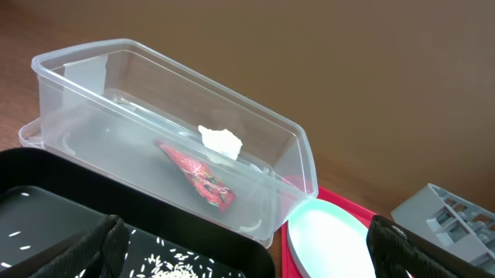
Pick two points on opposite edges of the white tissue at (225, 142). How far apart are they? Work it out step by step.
Physical size ≈ 6.8 cm
Opposite edges: (199, 130), (240, 149)
Size in pixels = √((240 − 199)² + (149 − 130)²) = 45 px
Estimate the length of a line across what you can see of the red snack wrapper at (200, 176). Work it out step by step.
Physical size ≈ 9.3 cm
Opposite edges: (170, 146), (229, 205)
Size in pixels = √((229 − 170)² + (205 − 146)²) = 83 px
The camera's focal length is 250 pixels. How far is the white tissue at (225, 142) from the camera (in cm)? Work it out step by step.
Distance = focal length × physical size ÷ size in pixels = 250 × 6.8 ÷ 45 = 37.8 cm
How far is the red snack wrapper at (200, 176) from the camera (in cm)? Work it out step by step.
Distance = focal length × physical size ÷ size in pixels = 250 × 9.3 ÷ 83 = 28.0 cm
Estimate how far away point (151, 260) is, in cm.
23.5
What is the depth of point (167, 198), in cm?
28.5
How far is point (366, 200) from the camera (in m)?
0.550
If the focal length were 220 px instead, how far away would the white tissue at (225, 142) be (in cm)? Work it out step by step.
Distance = focal length × physical size ÷ size in pixels = 220 × 6.8 ÷ 45 = 33.2 cm
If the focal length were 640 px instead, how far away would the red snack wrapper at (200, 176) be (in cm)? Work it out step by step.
Distance = focal length × physical size ÷ size in pixels = 640 × 9.3 ÷ 83 = 71.7 cm
